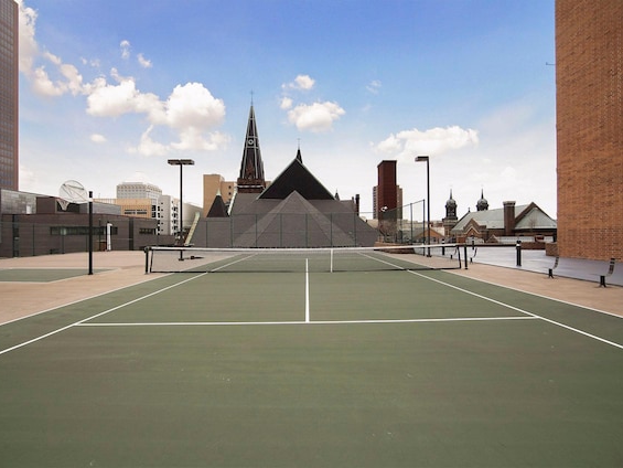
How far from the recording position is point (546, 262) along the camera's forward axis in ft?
67.8

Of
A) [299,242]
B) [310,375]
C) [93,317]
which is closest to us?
[310,375]

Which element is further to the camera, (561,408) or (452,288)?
(452,288)

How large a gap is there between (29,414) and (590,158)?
26378mm

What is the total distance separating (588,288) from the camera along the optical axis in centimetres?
1102

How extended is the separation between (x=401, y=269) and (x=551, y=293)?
7783mm

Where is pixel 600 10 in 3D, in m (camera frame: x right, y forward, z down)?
(15.79, 20.08, -12.20)

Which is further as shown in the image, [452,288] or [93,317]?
[452,288]

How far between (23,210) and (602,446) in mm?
87813

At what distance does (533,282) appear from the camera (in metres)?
12.7

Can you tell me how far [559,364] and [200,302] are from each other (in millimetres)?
7569

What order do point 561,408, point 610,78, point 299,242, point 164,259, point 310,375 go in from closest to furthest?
point 561,408
point 310,375
point 610,78
point 164,259
point 299,242

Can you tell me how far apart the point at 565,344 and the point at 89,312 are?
9142mm

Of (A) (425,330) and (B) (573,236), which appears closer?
(A) (425,330)

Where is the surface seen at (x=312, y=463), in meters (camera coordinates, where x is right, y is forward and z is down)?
(0.01, 2.82, 1.76)

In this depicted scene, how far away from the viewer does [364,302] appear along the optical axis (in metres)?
9.19

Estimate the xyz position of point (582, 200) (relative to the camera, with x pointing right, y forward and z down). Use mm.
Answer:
(16010, 21684, -1982)

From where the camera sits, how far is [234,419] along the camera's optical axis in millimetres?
3458

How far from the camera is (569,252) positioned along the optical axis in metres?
22.7

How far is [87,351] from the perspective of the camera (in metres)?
5.46

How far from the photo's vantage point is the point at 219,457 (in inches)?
114

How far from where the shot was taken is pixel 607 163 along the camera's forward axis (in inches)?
789

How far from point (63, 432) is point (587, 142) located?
87.0 feet
